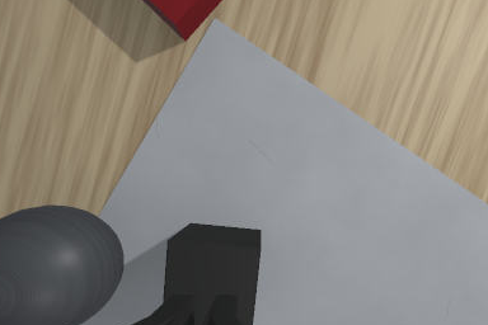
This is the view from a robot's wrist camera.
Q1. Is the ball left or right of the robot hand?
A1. left

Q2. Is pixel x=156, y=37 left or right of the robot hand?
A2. left

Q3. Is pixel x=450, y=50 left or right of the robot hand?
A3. right

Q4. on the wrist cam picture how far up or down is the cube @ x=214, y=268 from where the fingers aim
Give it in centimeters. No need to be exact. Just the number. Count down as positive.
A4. -1

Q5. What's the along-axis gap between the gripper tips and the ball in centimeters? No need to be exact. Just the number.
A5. 1

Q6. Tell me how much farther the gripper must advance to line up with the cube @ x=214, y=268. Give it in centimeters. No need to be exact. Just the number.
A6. 3

